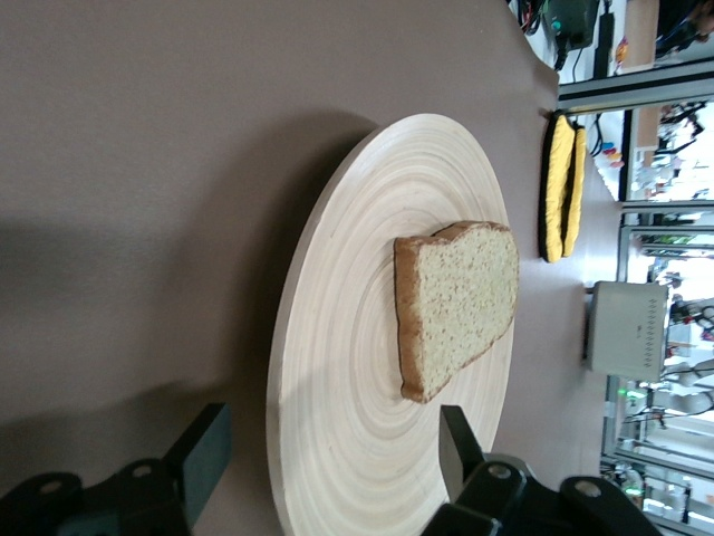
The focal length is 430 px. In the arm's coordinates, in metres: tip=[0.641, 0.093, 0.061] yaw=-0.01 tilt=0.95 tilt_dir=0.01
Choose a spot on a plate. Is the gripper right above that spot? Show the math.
Plate: pixel (353, 447)
Going straight down, the gripper lands at: (286, 421)
Gap right in the picture: about 0.076 m
Gap up in the picture: about -0.048 m
Picture right, in the arm's axes = (cos(yaw), sin(yaw)) = (cos(-0.01), sin(-0.01)) = (1.000, -0.010)
Picture up, in the arm's axes = (-sin(yaw), cos(yaw)) = (0.010, 1.000)
Move = gap right * picture right + gap up * picture up = 0.076 * (1.000, -0.010) + (-0.048) * (0.010, 1.000) = (0.076, -0.049) m
New position = tip + move = (0.641, 0.093) + (0.076, -0.049) = (0.717, 0.044) m
Distance to move = sqrt(0.076^2 + (-0.049)^2) = 0.090 m
Lined up (within 0.02 m)? 0.090 >= 0.02, so no
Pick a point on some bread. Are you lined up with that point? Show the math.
Bread: pixel (457, 274)
Going straight down, the gripper lands at: (286, 421)
Gap right in the picture: about 0.179 m
Gap up in the picture: about 0.049 m
Picture right, in the arm's axes = (cos(yaw), sin(yaw)) = (cos(-0.01), sin(-0.01)) = (1.000, -0.010)
Picture up, in the arm's axes = (-sin(yaw), cos(yaw)) = (0.010, 1.000)
Move = gap right * picture right + gap up * picture up = 0.179 * (1.000, -0.010) + 0.049 * (0.010, 1.000) = (0.179, 0.047) m
New position = tip + move = (0.641, 0.093) + (0.179, 0.047) = (0.820, 0.140) m
Distance to move = sqrt(0.179^2 + 0.047^2) = 0.185 m
Lined up (within 0.02 m)? 0.185 >= 0.02, so no
